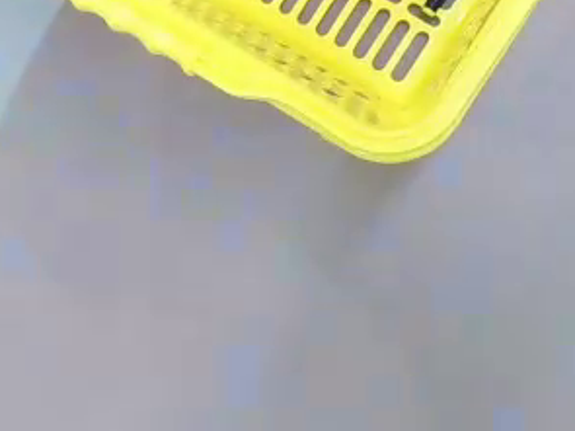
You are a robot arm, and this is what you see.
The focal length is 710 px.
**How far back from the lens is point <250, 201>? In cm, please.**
44.8 cm.

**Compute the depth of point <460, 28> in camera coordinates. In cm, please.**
41.0 cm.

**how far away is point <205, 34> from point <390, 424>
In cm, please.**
28.2 cm.

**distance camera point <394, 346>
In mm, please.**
432 mm.

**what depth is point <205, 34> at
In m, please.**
0.261 m.

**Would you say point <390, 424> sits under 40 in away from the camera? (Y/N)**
Y.

